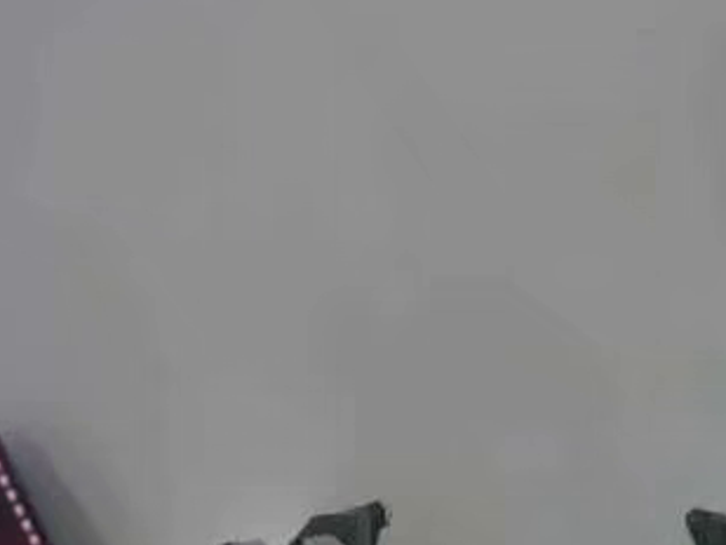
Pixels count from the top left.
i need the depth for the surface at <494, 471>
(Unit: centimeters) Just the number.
71.4
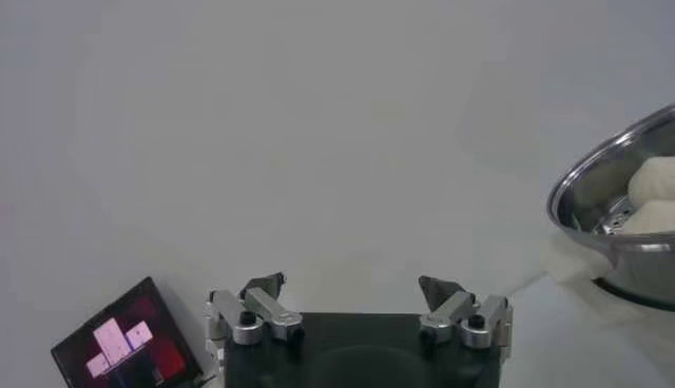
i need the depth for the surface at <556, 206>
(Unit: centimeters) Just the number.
39.9
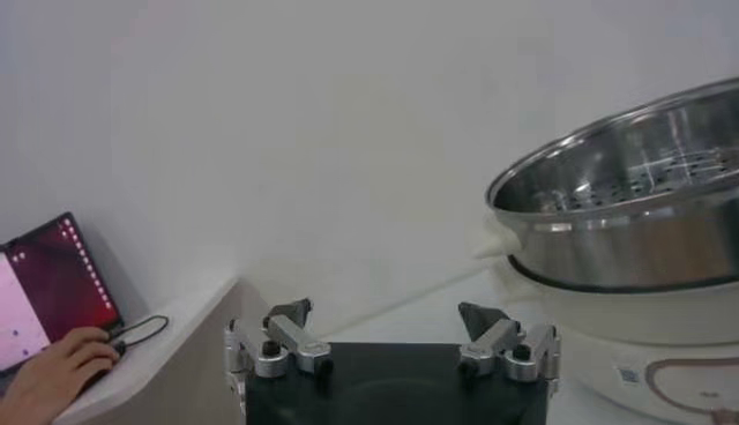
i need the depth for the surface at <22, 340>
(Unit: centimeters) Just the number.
76.5
